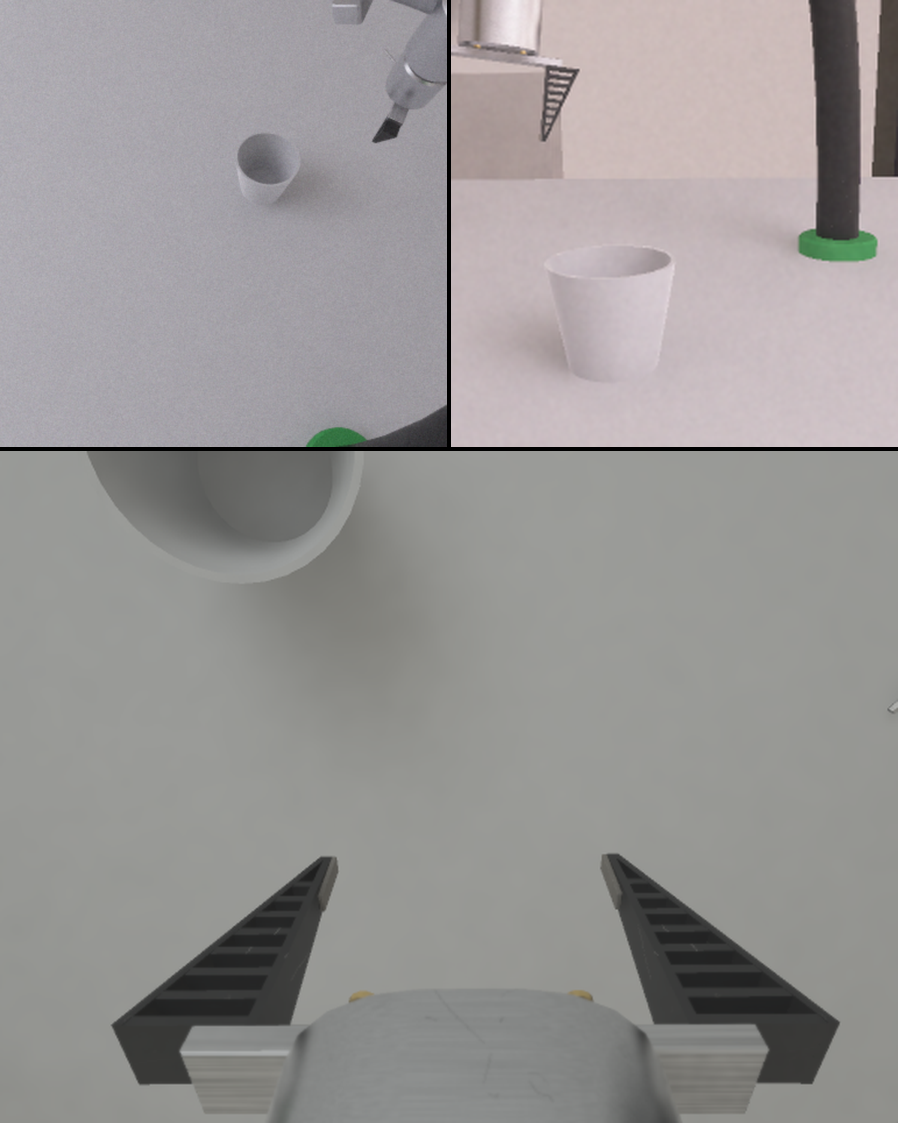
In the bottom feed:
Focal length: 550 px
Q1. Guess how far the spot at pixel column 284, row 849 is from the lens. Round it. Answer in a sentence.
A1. From where the picture was taken, the spot at pixel column 284, row 849 is about 13 inches away.

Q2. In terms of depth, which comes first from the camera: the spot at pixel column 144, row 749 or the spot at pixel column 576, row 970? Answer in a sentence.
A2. Between the spot at pixel column 144, row 749 and the spot at pixel column 576, row 970, the one closer to the camera is the spot at pixel column 144, row 749.

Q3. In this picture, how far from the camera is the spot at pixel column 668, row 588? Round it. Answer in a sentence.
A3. The spot at pixel column 668, row 588 sits 11 inches from the camera.

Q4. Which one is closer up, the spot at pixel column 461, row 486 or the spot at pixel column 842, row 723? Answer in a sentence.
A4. When the spot at pixel column 461, row 486 and the spot at pixel column 842, row 723 are compared by distance to the camera, the closer is the spot at pixel column 461, row 486.

